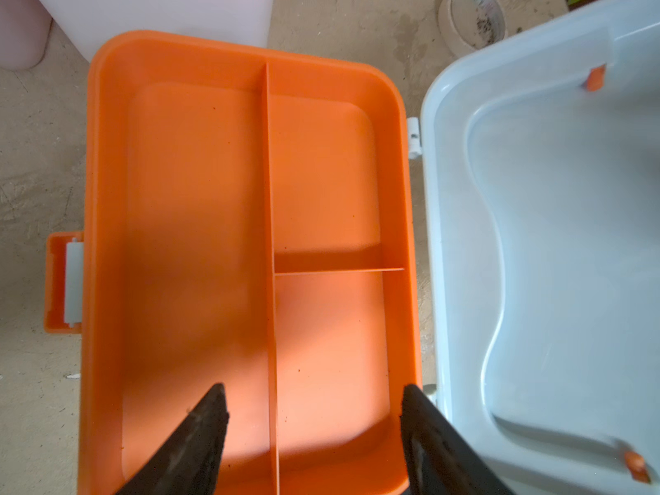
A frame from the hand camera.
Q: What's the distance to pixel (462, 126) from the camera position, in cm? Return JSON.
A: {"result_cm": 16.6}
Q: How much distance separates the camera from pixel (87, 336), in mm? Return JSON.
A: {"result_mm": 108}
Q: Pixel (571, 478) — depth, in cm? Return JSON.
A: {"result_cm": 14.2}
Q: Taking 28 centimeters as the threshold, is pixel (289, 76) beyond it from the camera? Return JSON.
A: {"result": false}
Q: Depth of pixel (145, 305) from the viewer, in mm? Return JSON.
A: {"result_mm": 133}
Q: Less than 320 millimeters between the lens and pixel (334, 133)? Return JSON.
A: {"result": true}
